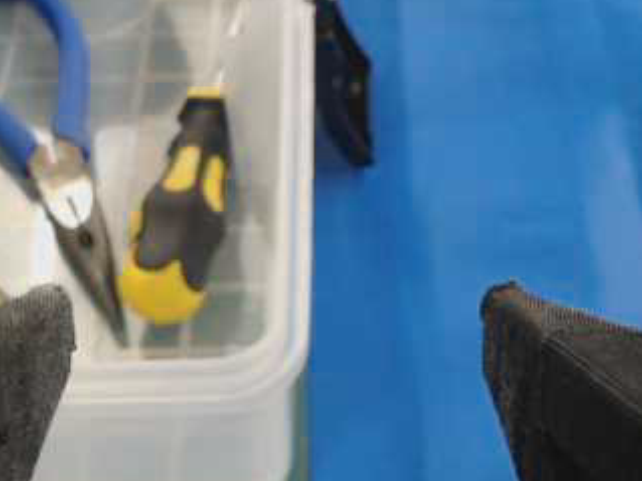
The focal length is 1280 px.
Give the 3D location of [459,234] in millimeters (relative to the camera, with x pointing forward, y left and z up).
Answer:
(402, -43, 2)

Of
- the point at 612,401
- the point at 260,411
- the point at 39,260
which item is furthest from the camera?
the point at 39,260

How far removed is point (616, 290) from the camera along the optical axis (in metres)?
0.385

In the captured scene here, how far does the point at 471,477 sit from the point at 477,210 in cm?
9.8

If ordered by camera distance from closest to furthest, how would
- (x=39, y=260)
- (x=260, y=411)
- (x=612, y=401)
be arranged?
1. (x=612, y=401)
2. (x=260, y=411)
3. (x=39, y=260)

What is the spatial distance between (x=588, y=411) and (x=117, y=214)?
0.303 metres

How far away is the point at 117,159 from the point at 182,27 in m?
0.072

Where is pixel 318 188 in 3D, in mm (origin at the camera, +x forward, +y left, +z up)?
(418, 1, 17)

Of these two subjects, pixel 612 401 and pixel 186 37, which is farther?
pixel 186 37

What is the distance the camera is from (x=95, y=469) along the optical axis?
31.2 cm

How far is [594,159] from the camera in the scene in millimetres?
421

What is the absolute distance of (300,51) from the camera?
352 millimetres

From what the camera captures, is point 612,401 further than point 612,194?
No

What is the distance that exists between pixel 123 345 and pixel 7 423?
0.238 meters

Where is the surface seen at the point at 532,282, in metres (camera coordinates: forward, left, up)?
(0.388, -0.063, -0.013)

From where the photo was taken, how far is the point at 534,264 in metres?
0.393

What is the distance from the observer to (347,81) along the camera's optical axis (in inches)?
17.20

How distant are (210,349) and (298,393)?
0.031 metres

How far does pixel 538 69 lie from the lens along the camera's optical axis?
452 mm

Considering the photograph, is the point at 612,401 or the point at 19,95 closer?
the point at 612,401

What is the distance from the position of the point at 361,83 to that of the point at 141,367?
19.2cm

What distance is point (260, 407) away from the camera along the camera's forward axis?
0.942ft

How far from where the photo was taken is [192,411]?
0.285 m
